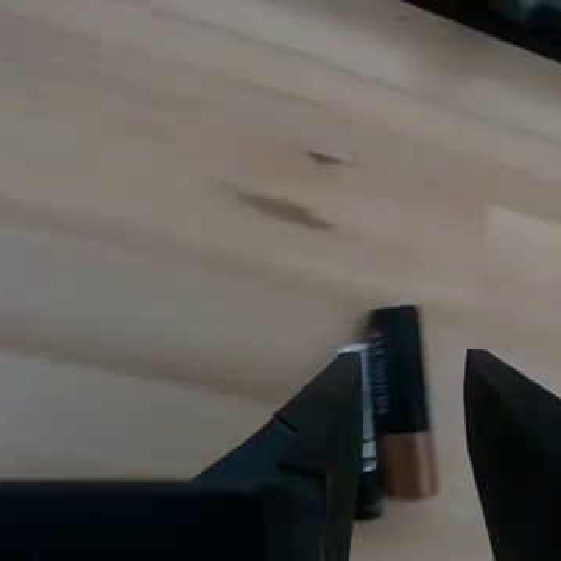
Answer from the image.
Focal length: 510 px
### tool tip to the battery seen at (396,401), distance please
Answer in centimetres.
2.3 centimeters

